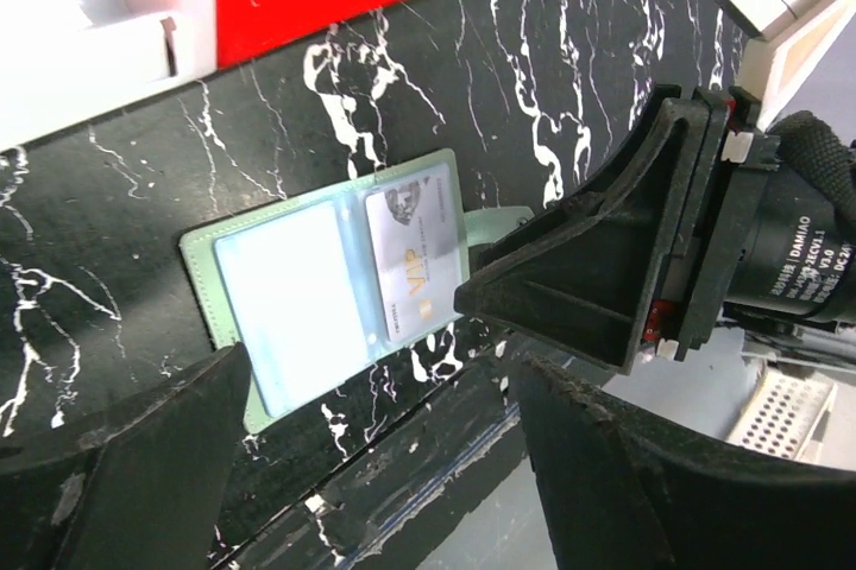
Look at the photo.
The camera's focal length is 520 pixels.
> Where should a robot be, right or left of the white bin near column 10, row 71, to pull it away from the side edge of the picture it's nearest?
right
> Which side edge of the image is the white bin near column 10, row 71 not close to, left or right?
right
